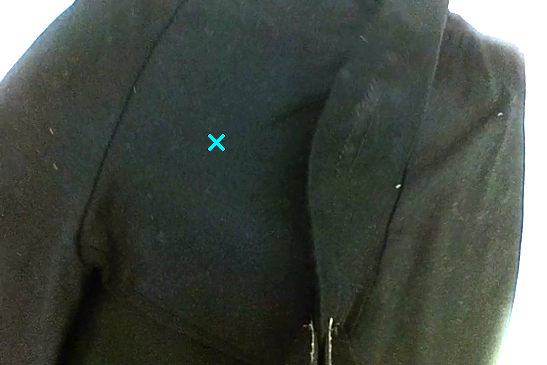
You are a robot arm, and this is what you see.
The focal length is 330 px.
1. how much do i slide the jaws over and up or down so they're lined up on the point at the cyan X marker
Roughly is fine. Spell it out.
four centimetres left and four centimetres up
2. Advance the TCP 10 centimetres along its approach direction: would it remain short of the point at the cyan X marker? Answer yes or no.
no
